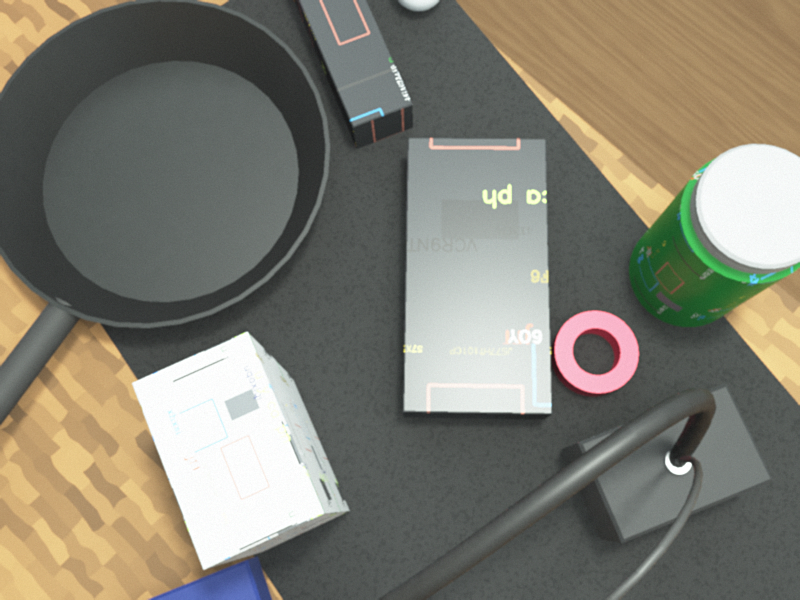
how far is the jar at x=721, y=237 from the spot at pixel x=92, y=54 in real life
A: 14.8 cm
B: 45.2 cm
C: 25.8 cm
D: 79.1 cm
B

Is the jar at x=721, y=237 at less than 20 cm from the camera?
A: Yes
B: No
B

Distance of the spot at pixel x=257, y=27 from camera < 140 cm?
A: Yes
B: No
A

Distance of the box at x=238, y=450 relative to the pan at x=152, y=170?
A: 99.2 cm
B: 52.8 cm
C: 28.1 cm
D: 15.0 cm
C

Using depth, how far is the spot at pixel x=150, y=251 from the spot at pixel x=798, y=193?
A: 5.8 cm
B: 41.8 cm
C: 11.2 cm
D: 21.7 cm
B

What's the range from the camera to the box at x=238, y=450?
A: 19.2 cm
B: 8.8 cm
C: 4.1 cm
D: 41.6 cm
D

